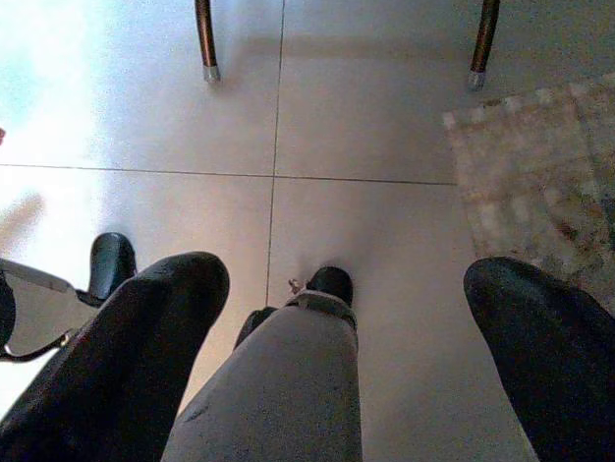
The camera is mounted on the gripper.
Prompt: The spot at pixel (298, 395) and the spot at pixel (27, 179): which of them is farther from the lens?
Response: The spot at pixel (27, 179) is the more distant one.

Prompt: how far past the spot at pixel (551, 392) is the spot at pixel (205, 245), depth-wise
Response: Estimated 55.5 centimetres.

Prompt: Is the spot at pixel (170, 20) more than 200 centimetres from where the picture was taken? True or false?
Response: false

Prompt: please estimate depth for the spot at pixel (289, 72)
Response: Estimated at 62.4 centimetres.

